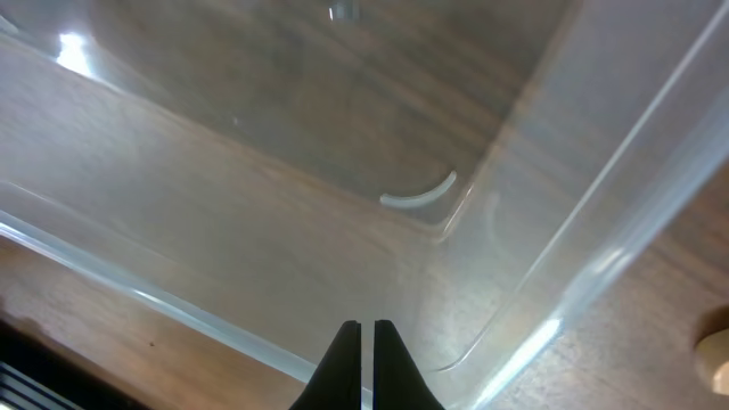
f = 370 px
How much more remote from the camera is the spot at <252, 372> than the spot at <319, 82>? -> 9 centimeters
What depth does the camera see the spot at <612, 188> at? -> 16 centimeters
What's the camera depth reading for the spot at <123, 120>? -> 21 centimeters
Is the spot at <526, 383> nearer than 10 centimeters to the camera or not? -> No
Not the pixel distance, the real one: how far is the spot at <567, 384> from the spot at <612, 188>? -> 12 centimeters
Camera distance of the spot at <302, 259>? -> 21 centimeters
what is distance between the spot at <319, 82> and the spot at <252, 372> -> 20 centimeters
